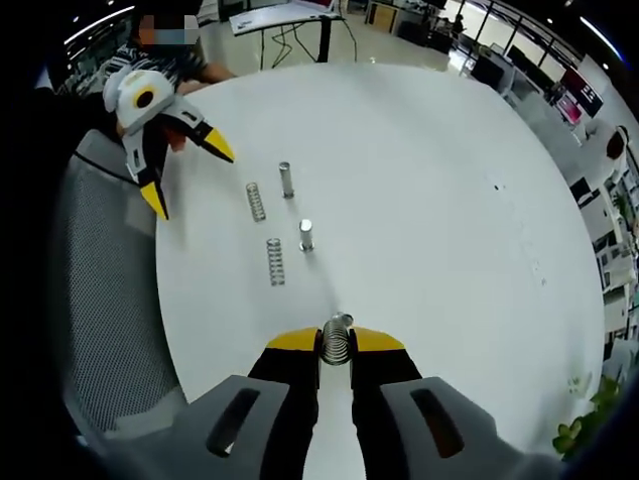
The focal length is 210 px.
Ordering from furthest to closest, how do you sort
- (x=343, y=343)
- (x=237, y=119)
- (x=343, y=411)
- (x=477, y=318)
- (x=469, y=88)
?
(x=469, y=88) → (x=237, y=119) → (x=477, y=318) → (x=343, y=411) → (x=343, y=343)

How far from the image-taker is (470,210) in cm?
27.5

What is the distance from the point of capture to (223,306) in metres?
0.217

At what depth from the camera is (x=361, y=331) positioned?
0.108 meters

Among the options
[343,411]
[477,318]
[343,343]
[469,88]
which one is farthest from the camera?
[469,88]

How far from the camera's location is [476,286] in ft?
0.752

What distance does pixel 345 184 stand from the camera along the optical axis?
11.04 inches

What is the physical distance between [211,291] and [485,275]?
36.3 centimetres

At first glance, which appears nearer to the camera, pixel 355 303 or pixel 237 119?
pixel 355 303

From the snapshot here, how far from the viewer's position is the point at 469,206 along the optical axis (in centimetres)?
27.8

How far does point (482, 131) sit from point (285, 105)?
0.472 metres

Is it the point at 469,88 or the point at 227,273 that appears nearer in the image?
the point at 227,273

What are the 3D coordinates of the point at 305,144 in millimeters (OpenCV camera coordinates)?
(-22, -147, 307)

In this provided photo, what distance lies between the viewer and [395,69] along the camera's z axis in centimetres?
44.5

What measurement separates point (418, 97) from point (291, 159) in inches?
14.58

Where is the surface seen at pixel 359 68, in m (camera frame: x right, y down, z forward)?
(0.102, -0.462, 0.429)

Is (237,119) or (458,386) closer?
(458,386)

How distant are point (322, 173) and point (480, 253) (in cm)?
26.0

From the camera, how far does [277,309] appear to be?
0.218 meters

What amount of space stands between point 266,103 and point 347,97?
0.164 meters

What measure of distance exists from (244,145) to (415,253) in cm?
29.9

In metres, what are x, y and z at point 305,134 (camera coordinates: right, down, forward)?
(-0.023, -0.170, 0.316)

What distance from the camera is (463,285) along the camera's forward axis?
0.755ft
